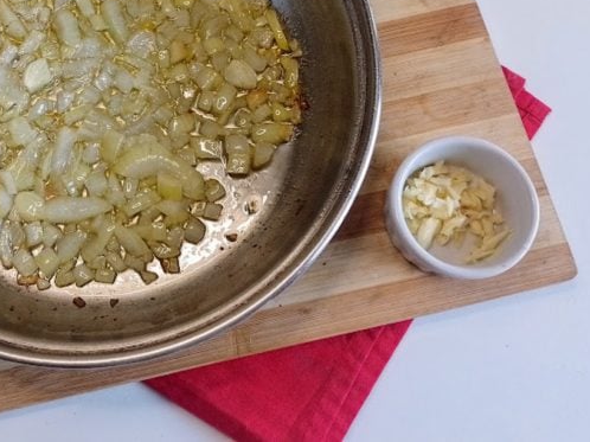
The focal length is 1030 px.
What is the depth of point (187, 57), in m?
0.556
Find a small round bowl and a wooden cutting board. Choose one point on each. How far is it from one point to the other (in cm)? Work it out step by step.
Small round bowl: at (505, 203), depth: about 49.7 cm
Wooden cutting board: at (363, 251), depth: about 50.5 cm
Offset in the image plane: about 7.1 cm
Depth offset = 50.5 - 49.7 = 0.8 cm
Straight-line distance = sqrt(offset in the image plane^2 + depth offset^2) = sqrt(7.1^2 + 0.8^2) = 7.1 cm
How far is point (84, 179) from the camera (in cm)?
53.2
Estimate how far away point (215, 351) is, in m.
0.493
